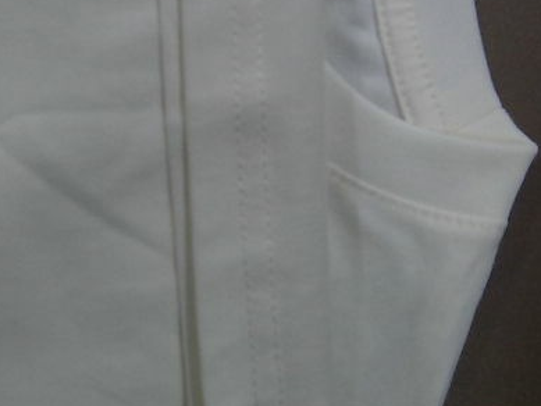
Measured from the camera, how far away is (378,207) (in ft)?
0.571

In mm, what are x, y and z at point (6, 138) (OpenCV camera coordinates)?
(-66, -16, 156)

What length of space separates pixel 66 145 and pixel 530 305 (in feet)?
0.443

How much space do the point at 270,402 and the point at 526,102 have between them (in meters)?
0.109

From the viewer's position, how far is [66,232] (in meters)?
0.160

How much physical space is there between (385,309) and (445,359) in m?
0.022

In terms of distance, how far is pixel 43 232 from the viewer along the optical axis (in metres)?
0.159

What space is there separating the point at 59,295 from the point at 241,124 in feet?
0.209

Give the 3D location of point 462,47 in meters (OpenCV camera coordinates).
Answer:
(0.052, -0.042, 0.177)

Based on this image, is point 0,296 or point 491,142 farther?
point 491,142

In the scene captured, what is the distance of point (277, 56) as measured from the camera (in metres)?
0.168

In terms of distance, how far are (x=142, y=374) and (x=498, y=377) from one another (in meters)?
0.099

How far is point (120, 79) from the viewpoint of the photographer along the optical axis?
161 mm

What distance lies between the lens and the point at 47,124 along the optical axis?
0.518 feet

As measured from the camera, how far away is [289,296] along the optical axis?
0.171m

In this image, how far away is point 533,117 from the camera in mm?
185

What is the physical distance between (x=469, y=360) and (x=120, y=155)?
11.1cm

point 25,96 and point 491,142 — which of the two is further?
point 491,142

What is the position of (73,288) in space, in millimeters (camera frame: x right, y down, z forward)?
(-50, 22, 161)

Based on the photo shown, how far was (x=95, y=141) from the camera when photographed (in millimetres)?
160
